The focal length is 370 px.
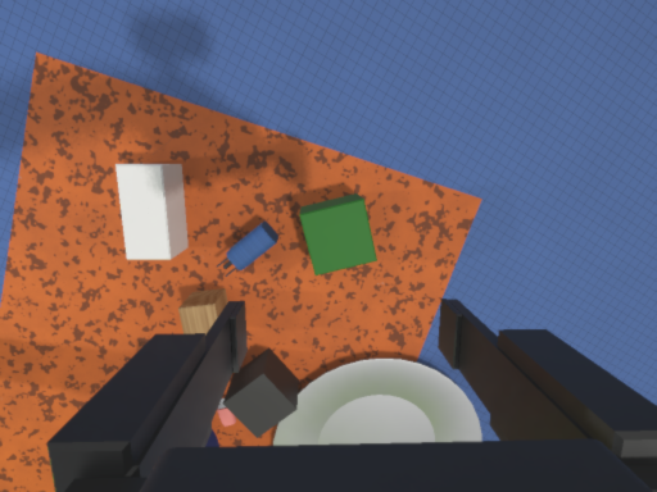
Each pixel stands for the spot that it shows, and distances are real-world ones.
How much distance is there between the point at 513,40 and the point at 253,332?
1.302ft

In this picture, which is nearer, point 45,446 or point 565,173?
point 565,173

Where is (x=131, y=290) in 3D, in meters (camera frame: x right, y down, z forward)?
(-0.209, 0.047, 0.392)

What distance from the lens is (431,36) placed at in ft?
1.15

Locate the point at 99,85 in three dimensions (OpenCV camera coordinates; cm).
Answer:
(-21.5, -15.1, 34.6)

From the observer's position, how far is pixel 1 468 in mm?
433

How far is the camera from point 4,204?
36.7 centimetres

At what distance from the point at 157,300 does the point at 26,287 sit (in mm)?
134

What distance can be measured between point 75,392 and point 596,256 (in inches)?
23.64

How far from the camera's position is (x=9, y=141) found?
355 mm

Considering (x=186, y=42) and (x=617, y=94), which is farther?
(x=617, y=94)

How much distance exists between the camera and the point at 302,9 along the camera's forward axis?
34.1 centimetres

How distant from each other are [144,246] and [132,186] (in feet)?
0.18

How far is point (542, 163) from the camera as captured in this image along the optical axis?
38.2cm

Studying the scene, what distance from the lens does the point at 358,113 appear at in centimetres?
36.3

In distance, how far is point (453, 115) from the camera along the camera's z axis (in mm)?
368
